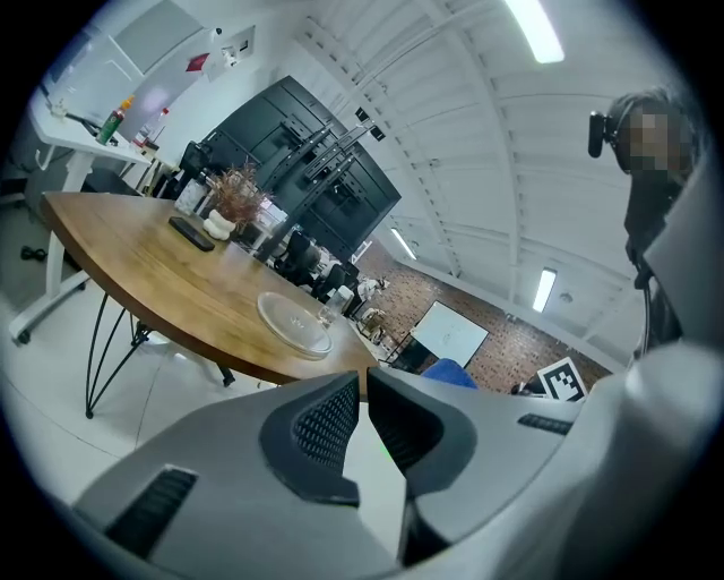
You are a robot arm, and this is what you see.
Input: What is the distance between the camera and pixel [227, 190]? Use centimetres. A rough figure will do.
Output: 43
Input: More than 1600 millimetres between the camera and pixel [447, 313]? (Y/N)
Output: Y
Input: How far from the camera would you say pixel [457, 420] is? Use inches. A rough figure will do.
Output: 2
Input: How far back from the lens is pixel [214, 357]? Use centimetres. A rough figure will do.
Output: 19
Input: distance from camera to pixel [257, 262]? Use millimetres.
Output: 665
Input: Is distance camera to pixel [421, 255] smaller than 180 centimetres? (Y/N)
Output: N
